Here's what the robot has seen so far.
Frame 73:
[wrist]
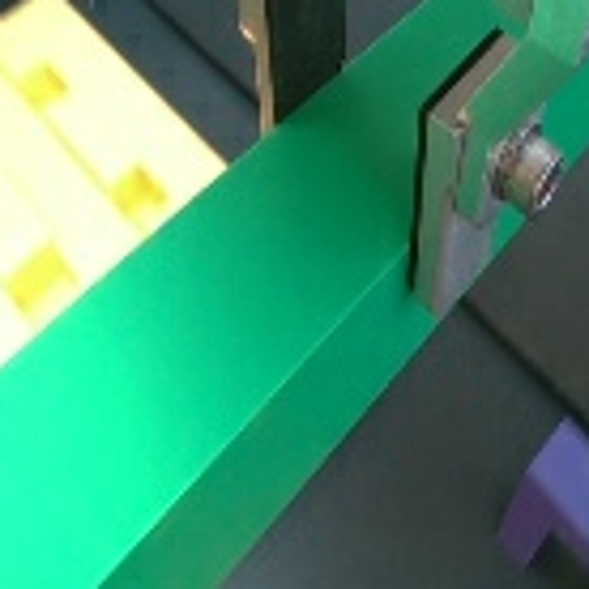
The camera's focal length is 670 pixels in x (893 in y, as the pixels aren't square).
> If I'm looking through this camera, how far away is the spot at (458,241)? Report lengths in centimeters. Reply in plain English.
The z-distance from the camera to the spot at (458,241) is 14.3cm.
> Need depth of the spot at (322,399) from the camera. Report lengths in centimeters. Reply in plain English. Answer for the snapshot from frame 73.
Relative to the camera, the spot at (322,399) sits at a depth of 14.9cm.
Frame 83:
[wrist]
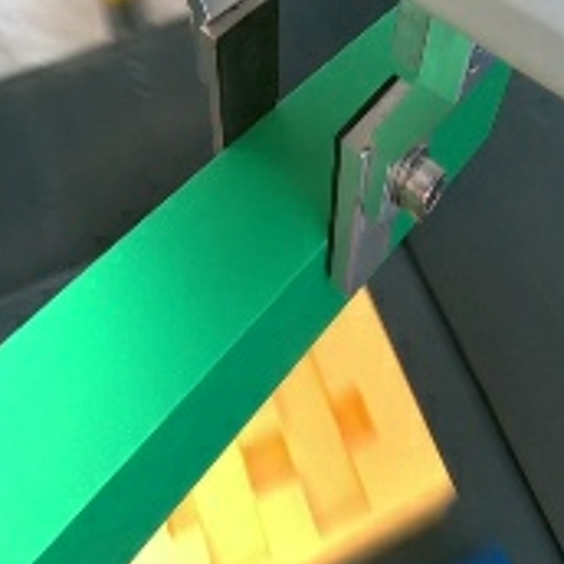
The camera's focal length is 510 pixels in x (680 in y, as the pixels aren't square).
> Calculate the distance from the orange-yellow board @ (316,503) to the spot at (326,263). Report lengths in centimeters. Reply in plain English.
The estimated distance from the spot at (326,263) to the orange-yellow board @ (316,503) is 24.2cm.
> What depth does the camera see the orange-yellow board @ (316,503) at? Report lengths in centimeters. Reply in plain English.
Measured from the camera, the orange-yellow board @ (316,503) is 35.8cm away.
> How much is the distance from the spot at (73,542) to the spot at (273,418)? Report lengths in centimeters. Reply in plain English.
The vector from the spot at (73,542) to the spot at (273,418) has a length of 27.8cm.
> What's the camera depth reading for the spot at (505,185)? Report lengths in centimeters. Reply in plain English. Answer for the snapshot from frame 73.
The spot at (505,185) sits 12.3cm from the camera.
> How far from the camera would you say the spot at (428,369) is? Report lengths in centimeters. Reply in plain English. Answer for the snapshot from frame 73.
The spot at (428,369) sits 40.7cm from the camera.
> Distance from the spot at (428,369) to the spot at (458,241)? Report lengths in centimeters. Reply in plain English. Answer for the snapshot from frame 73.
Straight-line distance, the spot at (458,241) to the spot at (428,369): 27.2cm.
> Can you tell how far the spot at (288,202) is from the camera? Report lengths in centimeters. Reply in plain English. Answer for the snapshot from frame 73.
Measured from the camera, the spot at (288,202) is 15.5cm away.
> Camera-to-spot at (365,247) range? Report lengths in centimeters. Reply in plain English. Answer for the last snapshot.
The distance between the lens and the spot at (365,247) is 14.3cm.
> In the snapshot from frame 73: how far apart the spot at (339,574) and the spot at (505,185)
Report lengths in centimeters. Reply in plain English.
The estimated distance from the spot at (505,185) to the spot at (339,574) is 26.2cm.
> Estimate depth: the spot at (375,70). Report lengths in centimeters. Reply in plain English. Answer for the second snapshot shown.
By my estimate, the spot at (375,70) is 18.6cm from the camera.
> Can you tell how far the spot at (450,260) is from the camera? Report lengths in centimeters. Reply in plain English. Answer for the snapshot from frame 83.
Measured from the camera, the spot at (450,260) is 47.0cm away.
